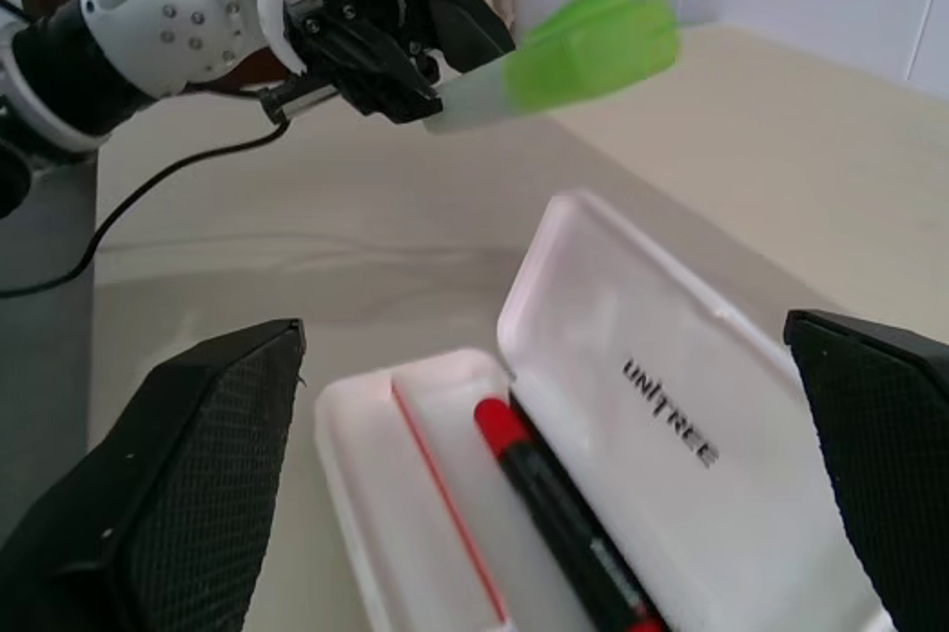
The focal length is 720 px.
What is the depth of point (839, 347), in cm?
8.9
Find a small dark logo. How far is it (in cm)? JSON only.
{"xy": [668, 411], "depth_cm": 24.8}
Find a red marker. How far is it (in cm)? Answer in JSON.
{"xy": [612, 596], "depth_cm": 23.2}
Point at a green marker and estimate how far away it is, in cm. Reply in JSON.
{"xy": [612, 39], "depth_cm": 16.9}
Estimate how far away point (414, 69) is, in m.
0.232
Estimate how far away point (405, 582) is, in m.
0.257
